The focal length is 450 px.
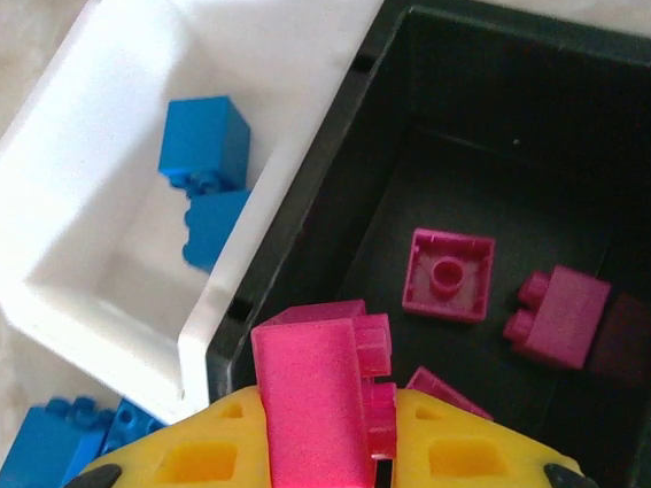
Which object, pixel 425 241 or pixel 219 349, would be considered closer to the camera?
pixel 219 349

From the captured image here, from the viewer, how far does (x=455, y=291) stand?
17.8cm

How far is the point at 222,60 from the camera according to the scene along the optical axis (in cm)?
24.2

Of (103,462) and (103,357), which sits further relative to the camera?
(103,357)

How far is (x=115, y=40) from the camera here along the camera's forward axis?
194 mm

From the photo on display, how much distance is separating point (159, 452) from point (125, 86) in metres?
0.188

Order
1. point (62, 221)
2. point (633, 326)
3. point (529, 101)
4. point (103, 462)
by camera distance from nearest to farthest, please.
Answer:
point (103, 462)
point (633, 326)
point (529, 101)
point (62, 221)

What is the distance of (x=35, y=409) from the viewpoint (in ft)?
0.634

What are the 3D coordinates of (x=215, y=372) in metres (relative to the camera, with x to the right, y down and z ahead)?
(-0.034, 0.039, 0.137)

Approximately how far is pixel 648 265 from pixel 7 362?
29.5 centimetres

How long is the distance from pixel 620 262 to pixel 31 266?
0.242 m

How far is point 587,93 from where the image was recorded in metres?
0.150

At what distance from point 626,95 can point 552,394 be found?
0.112 meters

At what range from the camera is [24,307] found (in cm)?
19.6

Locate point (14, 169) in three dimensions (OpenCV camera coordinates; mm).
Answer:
(-124, -30, 176)

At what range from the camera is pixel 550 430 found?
0.543 ft

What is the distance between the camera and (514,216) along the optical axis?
201 millimetres
